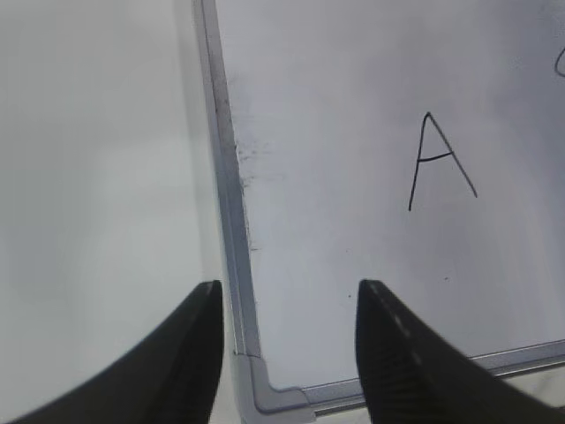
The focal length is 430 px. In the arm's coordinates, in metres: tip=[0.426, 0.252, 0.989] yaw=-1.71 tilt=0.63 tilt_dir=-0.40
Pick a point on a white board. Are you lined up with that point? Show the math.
White board: pixel (336, 79)
Going straight down, the gripper lands at: (236, 310)
Gap right in the image ≈ 0.074 m
Gap up in the image ≈ 0.183 m
Image right, in the arm's axes = (cos(yaw), sin(yaw)) = (cos(-1.71), sin(-1.71)) = (-0.139, -0.990)
Image up, in the arm's axes = (-sin(yaw), cos(yaw)) = (0.990, -0.139)
Move = gap right × image right + gap up × image up = 0.074 × (-0.139, -0.990) + 0.183 × (0.990, -0.139) = (0.171, -0.099) m
Goal = tip + move = (0.426, 0.252) + (0.171, -0.099) = (0.597, 0.153) m
Distance to move = √(0.171² + (-0.099)²) = 0.198 m
Lined up (within 0.02 m)? 0.198 ≥ 0.02, so no
